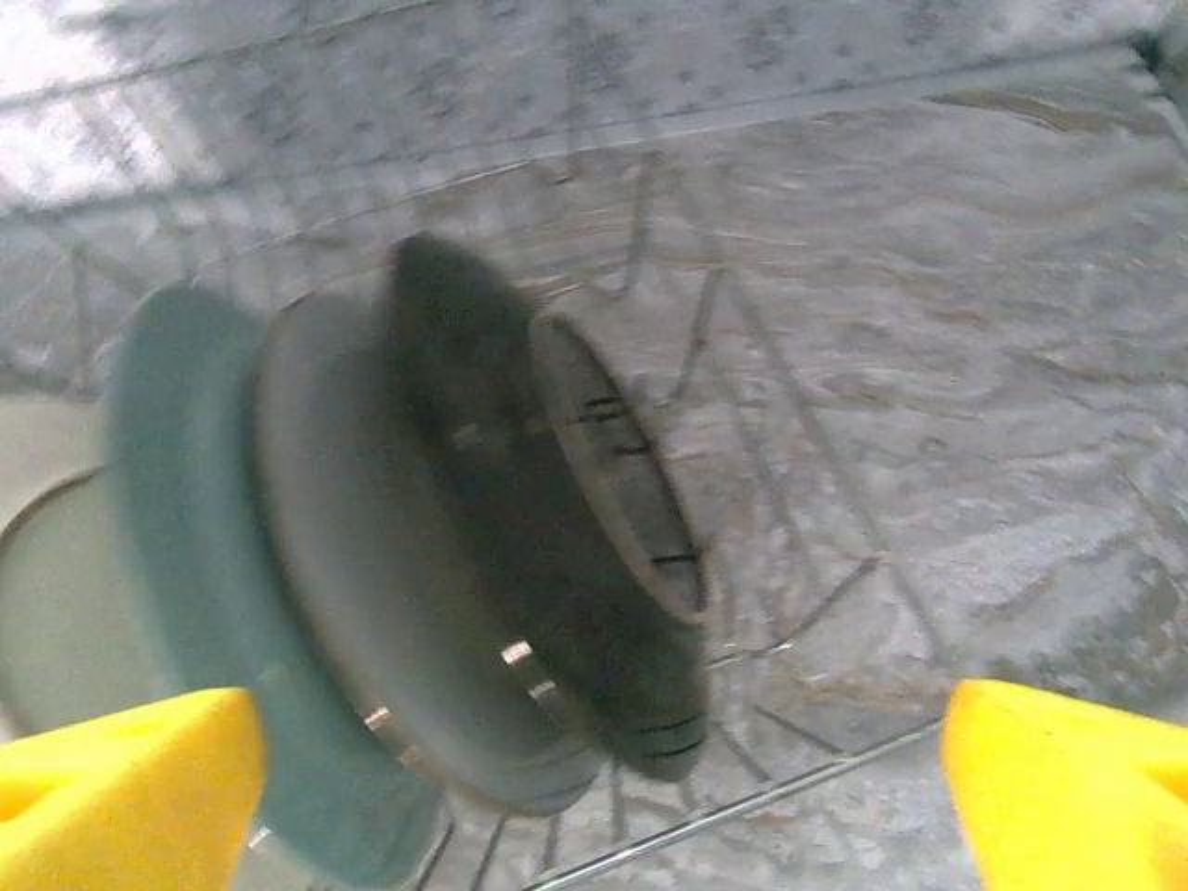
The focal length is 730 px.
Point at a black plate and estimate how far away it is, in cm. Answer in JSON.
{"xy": [492, 464], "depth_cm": 20.1}
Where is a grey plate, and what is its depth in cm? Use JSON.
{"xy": [344, 539], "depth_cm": 19.8}
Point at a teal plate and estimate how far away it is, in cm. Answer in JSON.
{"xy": [177, 539], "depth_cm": 18.9}
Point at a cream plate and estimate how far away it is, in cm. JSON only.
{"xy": [52, 594], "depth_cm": 22.2}
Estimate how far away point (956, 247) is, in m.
0.457
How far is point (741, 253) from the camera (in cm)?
46.5
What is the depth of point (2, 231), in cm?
51.6
